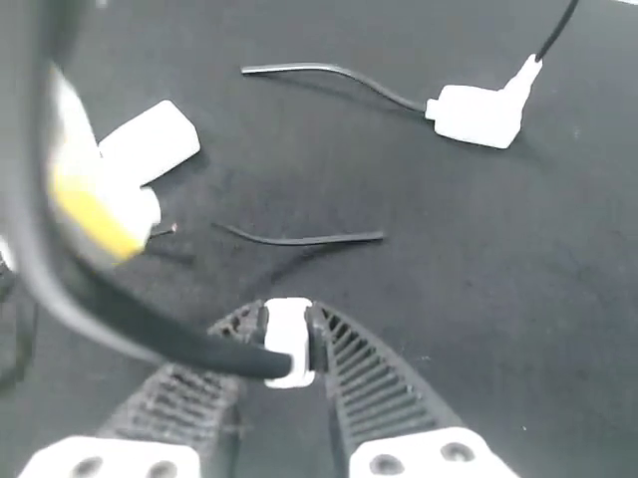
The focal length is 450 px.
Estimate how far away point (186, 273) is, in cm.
23.0
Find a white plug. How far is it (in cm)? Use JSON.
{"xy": [475, 115], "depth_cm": 26.7}
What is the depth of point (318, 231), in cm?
24.2
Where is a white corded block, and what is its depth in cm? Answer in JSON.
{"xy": [286, 331], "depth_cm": 11.8}
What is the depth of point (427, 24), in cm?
30.2
